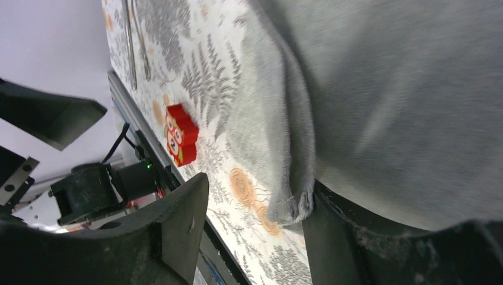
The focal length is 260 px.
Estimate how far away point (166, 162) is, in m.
0.427
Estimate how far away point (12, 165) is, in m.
0.203
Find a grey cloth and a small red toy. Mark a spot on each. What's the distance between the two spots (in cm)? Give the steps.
Grey cloth: pixel (400, 59), depth ≈ 10.7 cm
Small red toy: pixel (180, 129), depth ≈ 28.4 cm
Offset in the image plane ≈ 14.4 cm
Depth offset = 28.4 − 10.7 = 17.7 cm
Total distance = √(offset in the image plane² + depth offset²) = √(14.4² + 17.7²) = 22.8 cm
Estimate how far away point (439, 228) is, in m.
0.113
